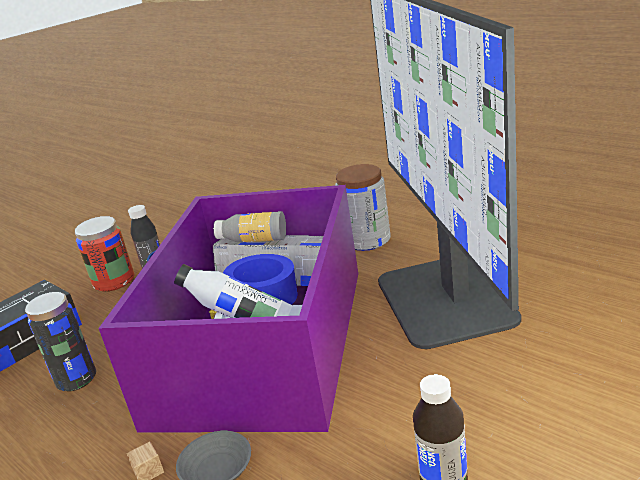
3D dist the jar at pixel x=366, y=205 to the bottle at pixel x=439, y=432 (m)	0.57
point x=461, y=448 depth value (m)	0.69
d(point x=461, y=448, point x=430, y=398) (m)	0.07
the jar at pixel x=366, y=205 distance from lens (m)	1.18
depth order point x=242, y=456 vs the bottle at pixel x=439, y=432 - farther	point x=242, y=456
